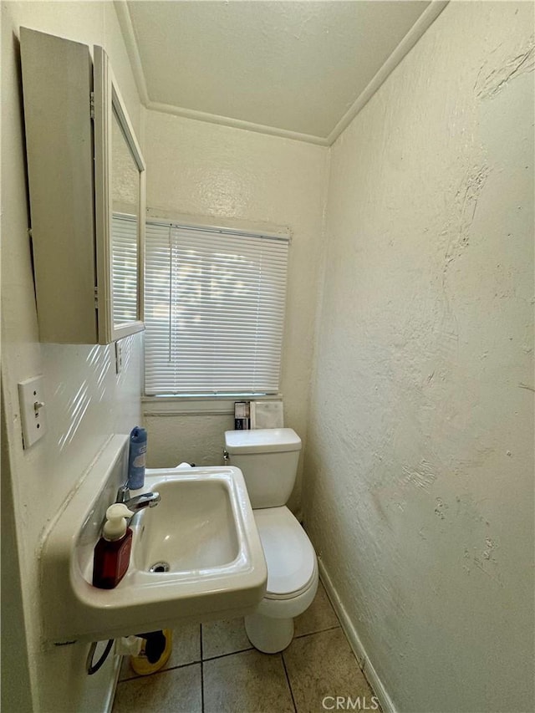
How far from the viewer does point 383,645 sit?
1026mm

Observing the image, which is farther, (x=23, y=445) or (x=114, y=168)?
(x=114, y=168)

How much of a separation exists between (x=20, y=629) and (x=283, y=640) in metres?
1.13

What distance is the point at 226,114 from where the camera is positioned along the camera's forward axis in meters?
1.39

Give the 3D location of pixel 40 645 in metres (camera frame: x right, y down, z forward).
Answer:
(-0.45, 0.58, 0.55)

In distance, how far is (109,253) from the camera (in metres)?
0.56

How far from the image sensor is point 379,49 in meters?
1.02

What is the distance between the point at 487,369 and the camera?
0.69 metres

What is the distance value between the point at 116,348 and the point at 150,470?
504 mm

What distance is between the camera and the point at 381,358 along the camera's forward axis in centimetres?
111

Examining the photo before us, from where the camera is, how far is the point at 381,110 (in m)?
1.14

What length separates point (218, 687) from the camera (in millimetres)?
1073

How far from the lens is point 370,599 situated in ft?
3.65

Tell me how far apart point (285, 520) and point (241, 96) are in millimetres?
2085

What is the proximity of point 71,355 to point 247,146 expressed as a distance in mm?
1445

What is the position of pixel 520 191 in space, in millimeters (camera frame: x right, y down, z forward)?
(584, -380, 633)

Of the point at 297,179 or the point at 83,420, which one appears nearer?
the point at 83,420

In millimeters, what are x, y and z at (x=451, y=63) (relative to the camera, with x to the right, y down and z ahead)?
(554, -879, 824)

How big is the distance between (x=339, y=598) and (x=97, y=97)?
1986 mm

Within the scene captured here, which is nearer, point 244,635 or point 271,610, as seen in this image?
point 271,610

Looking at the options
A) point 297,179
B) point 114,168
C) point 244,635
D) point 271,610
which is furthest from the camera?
point 297,179

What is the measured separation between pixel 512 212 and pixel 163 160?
150cm

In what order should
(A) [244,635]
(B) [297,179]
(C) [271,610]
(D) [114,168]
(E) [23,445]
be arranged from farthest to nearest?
(B) [297,179], (A) [244,635], (C) [271,610], (D) [114,168], (E) [23,445]
